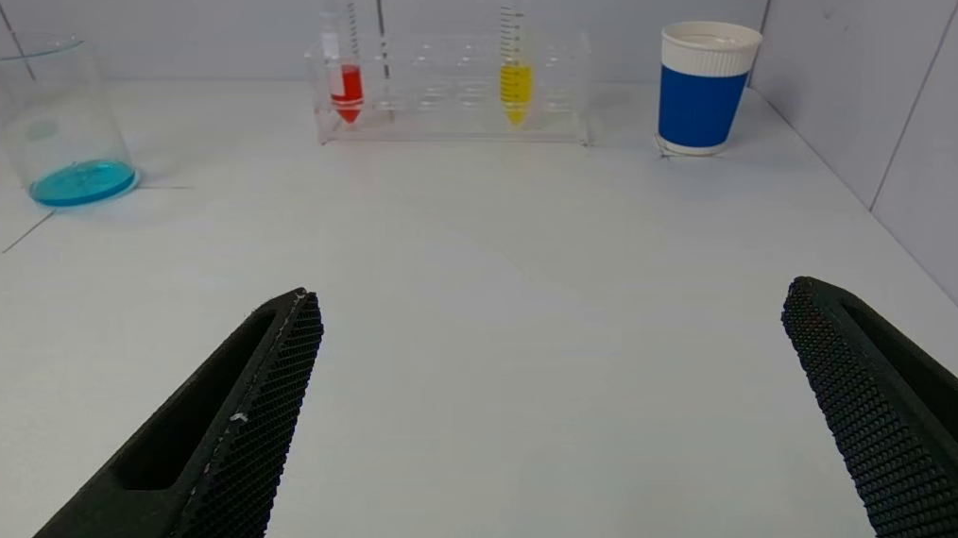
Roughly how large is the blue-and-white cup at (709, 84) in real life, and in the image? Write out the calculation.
Actual size ≈ 10.9 cm
Edge pixels: (706, 154), (713, 22)
Size in pixels = √((713 - 706)² + (154 - 22)²) = 132 px
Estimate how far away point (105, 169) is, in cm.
45.2
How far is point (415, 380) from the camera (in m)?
0.308
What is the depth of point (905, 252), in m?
0.404
